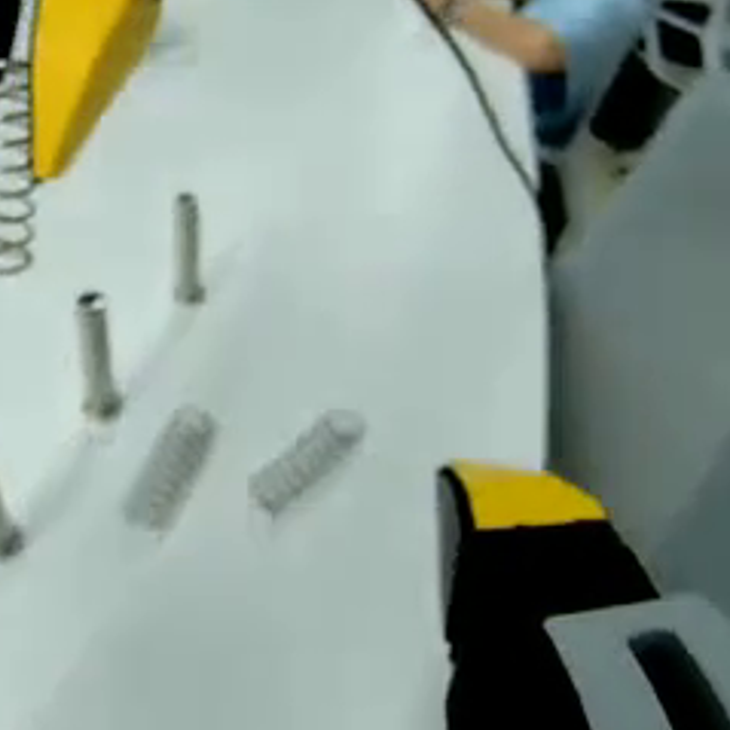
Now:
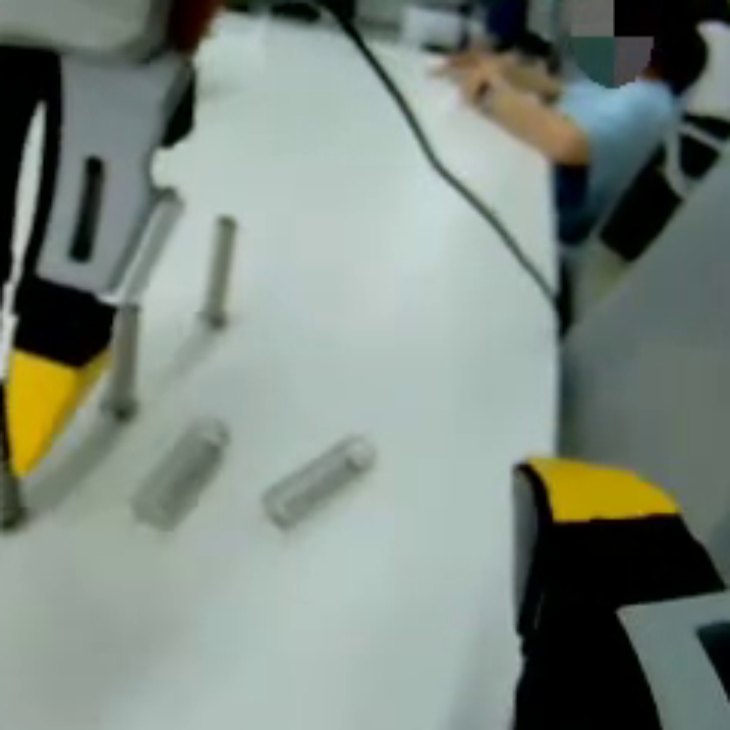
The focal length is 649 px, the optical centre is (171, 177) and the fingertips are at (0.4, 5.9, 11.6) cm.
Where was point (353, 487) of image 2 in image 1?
[342, 460]
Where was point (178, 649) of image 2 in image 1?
[173, 656]
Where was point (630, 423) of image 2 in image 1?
[620, 367]
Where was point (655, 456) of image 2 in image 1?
[644, 403]
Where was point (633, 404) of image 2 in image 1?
[623, 348]
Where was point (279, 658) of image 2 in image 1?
[277, 651]
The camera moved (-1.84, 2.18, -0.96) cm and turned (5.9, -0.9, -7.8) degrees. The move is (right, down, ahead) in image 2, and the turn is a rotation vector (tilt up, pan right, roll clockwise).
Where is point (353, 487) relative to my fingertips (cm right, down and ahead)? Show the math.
Same point in image 1: (342, 460)
Lens distortion: noticeable, but triangulation still works here
Without the rotation = (342, 460) rotated by (-5.9, 0.9, 7.8) degrees = (315, 568)
Shift in y = 568 - 487 = 81 px
Pixels from centre = 568 - 177 = 391 px
Depth = (focal length · move down - pixels from centre · move ahead) / shift = (649 · 2.18 - 391 · (-0.96)) / 81 = (1414.82 - (-375.36)) / 81 = 1790.18 / 81 = 22.1 cm
Right of the camera ≈ 6.9 cm
Down from the camera ≈ 11.9 cm
Offset = (right, down, depth) - fingertips = (6.9, 11.9, 22.1) - (0.4, 5.9, 11.6) = (6.5, 6.0, 10.5) cm
Is that point where the fingertips would close? no
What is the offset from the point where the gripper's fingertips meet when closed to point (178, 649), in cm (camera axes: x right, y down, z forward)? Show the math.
Same point in image 1: (173, 656)
Lens distortion: too large to triangulate
Depth ≈ 15.7 cm
Right of the camera ≈ 0.2 cm
Down from the camera ≈ 14.1 cm
Offset = (right, down, depth) - fingertips = (0.2, 14.1, 15.7) - (0.4, 5.9, 11.6) = (-0.2, 8.2, 4.1) cm
Is that point where the fingertips would close? no
